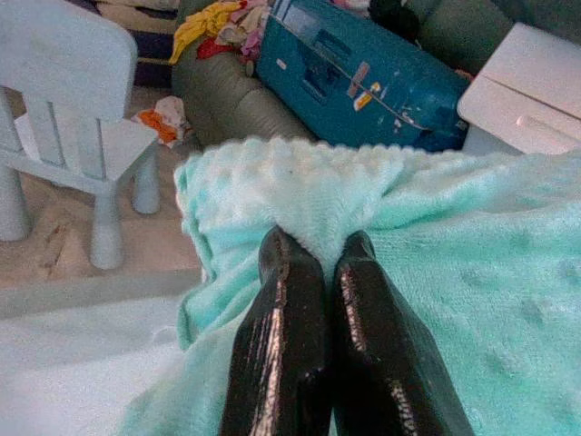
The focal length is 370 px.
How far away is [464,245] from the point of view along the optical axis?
0.113 metres

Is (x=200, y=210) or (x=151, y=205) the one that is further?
(x=151, y=205)

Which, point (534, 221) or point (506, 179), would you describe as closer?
point (534, 221)

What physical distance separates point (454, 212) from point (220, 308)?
85 mm

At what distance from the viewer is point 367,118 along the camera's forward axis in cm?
79.3

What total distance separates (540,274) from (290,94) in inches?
36.89

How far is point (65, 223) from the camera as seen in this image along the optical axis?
1.021 meters

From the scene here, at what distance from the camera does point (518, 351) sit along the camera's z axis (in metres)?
0.100

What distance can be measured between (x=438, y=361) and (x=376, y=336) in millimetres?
13

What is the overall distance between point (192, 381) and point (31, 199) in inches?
47.36

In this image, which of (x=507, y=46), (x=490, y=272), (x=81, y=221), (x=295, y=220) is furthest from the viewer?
(x=81, y=221)

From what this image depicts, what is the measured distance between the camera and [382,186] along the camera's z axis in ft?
0.379

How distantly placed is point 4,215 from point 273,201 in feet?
3.425

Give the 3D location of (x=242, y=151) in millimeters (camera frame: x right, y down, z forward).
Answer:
(-21, -28, 158)

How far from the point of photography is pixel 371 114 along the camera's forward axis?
2.571 feet

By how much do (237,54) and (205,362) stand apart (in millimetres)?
1244

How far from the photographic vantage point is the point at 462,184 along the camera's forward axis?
0.416 ft

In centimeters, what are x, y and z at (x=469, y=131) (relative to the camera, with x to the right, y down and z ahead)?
(37.3, -17.9, 77.6)

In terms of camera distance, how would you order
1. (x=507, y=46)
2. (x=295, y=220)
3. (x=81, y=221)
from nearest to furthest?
(x=295, y=220)
(x=507, y=46)
(x=81, y=221)

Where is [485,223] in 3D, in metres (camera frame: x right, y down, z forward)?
(0.060, 0.002, 0.115)

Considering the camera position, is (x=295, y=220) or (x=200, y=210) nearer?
(x=295, y=220)

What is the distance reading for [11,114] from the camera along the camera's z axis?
73.9cm

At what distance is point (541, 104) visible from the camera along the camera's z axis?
2.151 feet
